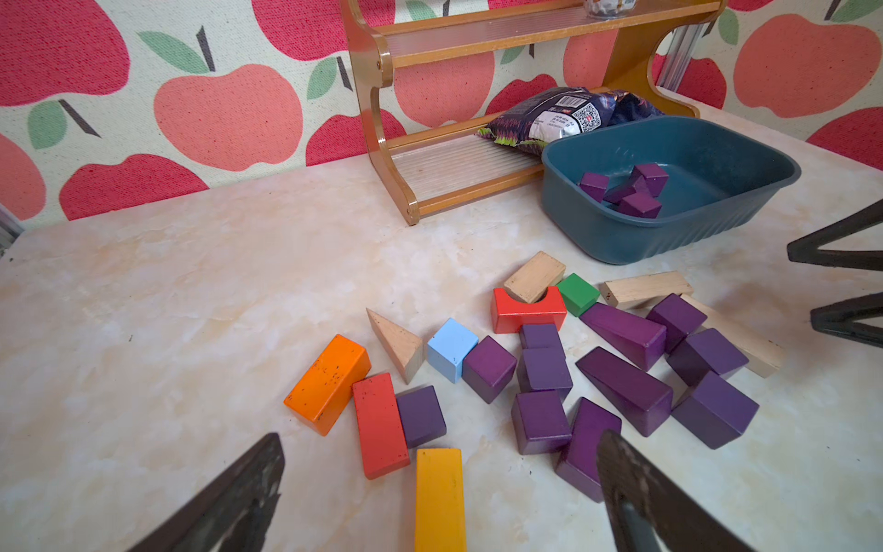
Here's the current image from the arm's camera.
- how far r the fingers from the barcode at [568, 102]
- about 0.450 m
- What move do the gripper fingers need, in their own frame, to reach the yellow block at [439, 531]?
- 0.002 m to the right / 0.114 m down / 0.031 m forward
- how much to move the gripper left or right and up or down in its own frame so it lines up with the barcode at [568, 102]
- 0.179 m to the right / 0.088 m up
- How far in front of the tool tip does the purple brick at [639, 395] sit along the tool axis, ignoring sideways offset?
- about 0.093 m
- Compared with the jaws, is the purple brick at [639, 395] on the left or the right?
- right
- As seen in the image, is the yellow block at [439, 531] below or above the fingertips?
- below
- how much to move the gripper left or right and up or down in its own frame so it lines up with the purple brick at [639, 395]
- 0.143 m to the right / 0.084 m down
